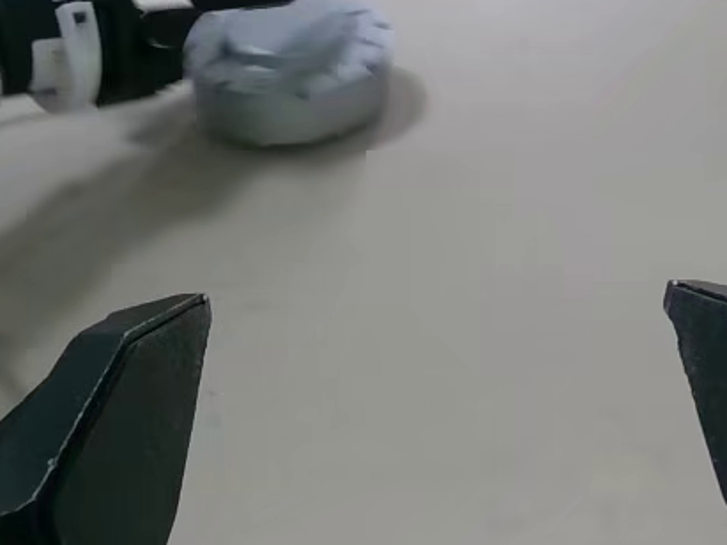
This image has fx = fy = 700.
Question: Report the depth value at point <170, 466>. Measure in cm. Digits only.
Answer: 8.6

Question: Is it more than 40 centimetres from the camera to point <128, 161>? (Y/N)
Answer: N

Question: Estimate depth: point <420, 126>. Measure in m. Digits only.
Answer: 0.324

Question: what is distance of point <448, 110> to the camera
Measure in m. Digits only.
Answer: 0.332

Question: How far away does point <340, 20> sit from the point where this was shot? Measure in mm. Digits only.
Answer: 319

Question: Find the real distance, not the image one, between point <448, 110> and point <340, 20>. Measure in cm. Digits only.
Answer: 6.6

